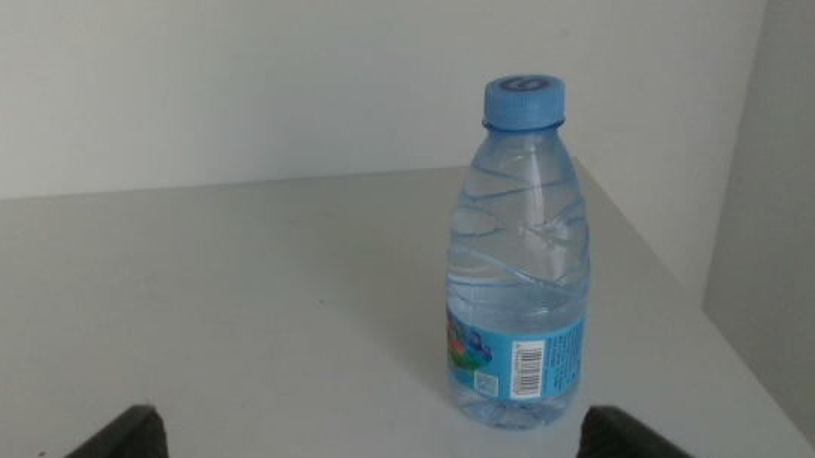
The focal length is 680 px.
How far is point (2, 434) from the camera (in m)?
0.368
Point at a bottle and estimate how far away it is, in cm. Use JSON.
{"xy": [518, 256], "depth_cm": 29.6}
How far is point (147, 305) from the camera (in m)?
0.471
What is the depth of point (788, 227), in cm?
55.1
